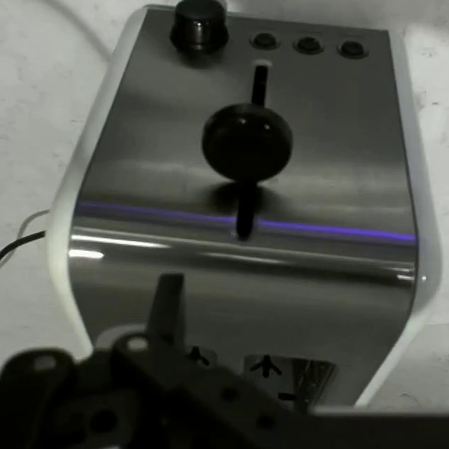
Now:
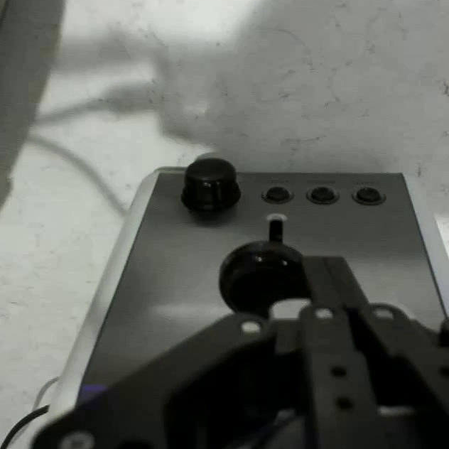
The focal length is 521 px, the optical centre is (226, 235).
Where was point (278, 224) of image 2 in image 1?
[263, 70]
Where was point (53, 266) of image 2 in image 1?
[36, 101]
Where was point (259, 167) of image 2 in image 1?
[249, 11]
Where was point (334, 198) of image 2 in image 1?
[319, 49]
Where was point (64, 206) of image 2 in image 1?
[48, 38]
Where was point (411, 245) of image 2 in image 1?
[383, 100]
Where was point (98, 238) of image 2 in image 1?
[82, 75]
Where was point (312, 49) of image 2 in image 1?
out of view
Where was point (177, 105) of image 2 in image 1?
out of view
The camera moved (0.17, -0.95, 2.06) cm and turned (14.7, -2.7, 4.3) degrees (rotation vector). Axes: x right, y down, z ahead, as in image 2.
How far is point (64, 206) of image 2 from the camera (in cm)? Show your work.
Same point in image 1: (48, 38)
Lens distortion: small
Corrected for the turn = (48, 38) rotated by (-14.7, 2.7, -4.3) degrees = (76, 194)
Parallax in x = 76 - 64 = 12 px
Pixels from centre = 76 - 226 = -150 px
Depth = (focal length * move right - pixels from centre * move ahead) / parallax = (521 * 0.17 - (-150) * 2.06) / 12 = (88.57 - (-309)) / 12 = 397.57 / 12 = 33.1 cm
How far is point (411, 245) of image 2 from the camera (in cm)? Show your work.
Same point in image 1: (383, 100)
Lens distortion: small
Corrected for the turn = (383, 100) rotated by (-14.7, 2.7, -4.3) degrees = (399, 224)
Parallax in y = 224 - 245 = -21 px
Pixels from centre = 224 - 235 = -11 px
Depth = (focal length * move down - pixels from centre * move ahead) / parallax = (521 * (-0.95) - (-11) * 2.06) / (-21) = (-494.95 - (-22.66)) / (-21) = -472.29 / (-21) = 22.5 cm
